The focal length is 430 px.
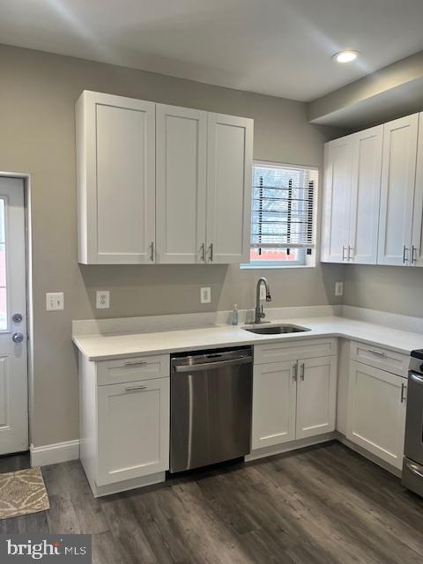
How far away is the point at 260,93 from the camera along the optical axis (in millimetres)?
3500

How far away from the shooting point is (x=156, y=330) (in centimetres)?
321

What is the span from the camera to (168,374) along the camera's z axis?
266 centimetres

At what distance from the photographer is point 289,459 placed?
3104 millimetres

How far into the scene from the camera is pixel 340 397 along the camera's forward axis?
3303 mm

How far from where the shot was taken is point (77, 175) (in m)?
2.89

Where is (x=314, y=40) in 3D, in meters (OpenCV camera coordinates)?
(0.61, -1.44, 2.57)

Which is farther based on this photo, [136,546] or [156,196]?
[156,196]

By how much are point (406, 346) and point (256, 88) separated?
2225 millimetres

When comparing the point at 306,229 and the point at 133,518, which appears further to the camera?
the point at 306,229

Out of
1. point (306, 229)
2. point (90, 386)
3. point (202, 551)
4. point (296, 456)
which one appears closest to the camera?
point (202, 551)

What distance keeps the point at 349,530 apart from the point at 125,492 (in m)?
1.31

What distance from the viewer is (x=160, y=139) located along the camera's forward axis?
9.25 ft

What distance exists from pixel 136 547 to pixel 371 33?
3.07 metres

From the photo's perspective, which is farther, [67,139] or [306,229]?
[306,229]

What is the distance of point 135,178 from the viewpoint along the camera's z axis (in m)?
2.76

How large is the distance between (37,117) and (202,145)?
1.08 m

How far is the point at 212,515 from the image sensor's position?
2438 mm

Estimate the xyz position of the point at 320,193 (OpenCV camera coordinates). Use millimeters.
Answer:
(976, -795, 3863)

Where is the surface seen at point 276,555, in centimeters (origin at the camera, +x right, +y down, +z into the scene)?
(32, 135, 213)

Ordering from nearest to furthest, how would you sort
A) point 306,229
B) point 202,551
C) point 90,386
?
point 202,551, point 90,386, point 306,229

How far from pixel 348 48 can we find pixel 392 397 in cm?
224

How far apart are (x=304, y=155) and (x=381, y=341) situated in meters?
1.75
